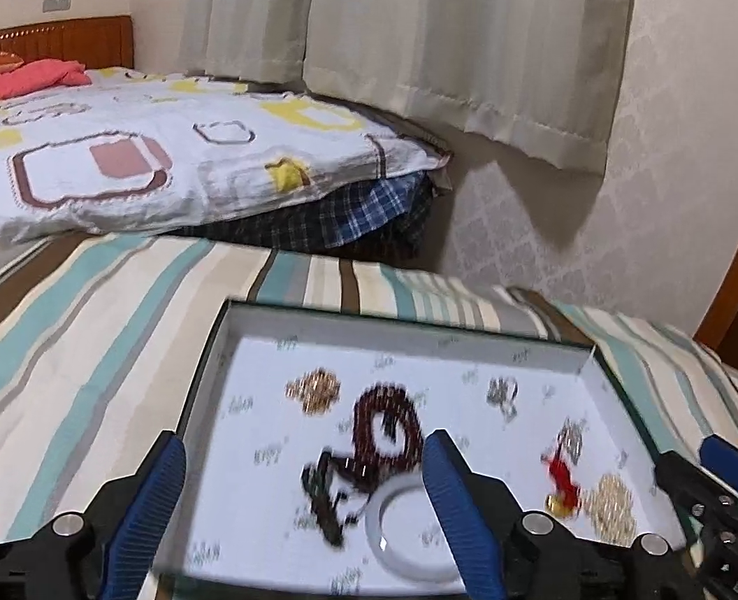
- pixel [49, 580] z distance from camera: 45 mm
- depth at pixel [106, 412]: 232 mm
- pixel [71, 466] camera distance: 191 mm
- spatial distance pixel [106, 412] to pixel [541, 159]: 934 mm
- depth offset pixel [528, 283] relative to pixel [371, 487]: 766 mm
